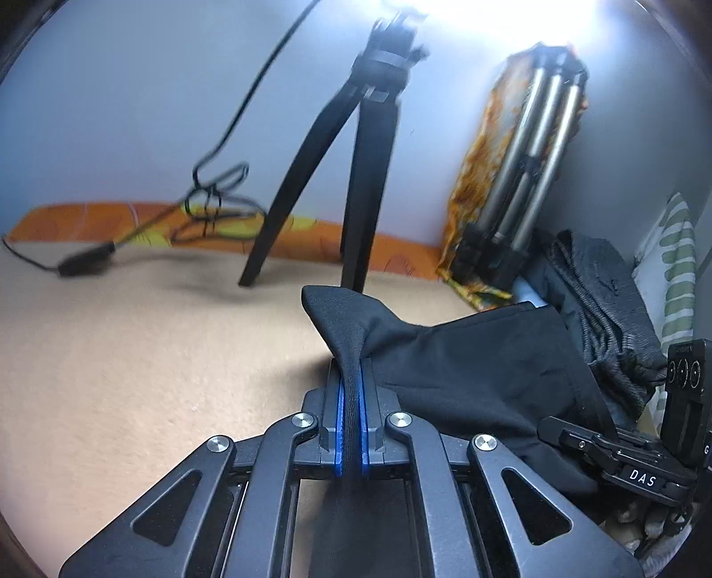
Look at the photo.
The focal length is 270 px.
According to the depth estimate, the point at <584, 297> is 20.9 centimetres from the camera.
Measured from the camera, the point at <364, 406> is 9.2 centimetres away.
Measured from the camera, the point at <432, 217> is 27.5 centimetres away.
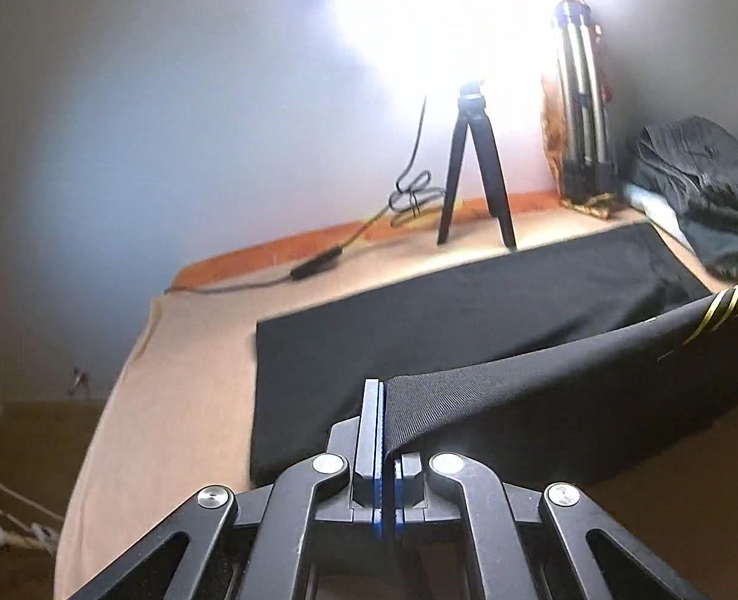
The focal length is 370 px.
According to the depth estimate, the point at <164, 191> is 49.3 centimetres from the camera.
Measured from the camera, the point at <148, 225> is 52.3 centimetres away.
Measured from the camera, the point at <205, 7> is 34.5 centimetres away.
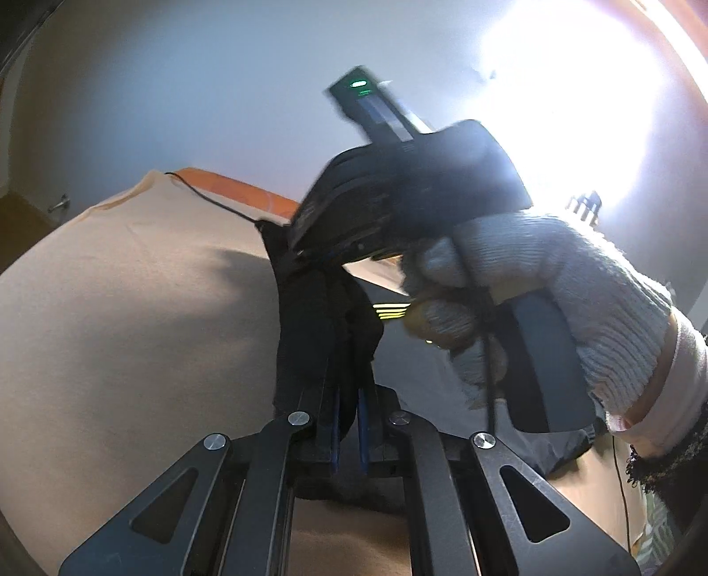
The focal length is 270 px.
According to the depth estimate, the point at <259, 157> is 37.8 centimetres from the camera.
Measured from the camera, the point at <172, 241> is 20.3 centimetres away.
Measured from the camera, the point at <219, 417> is 12.1 centimetres away.
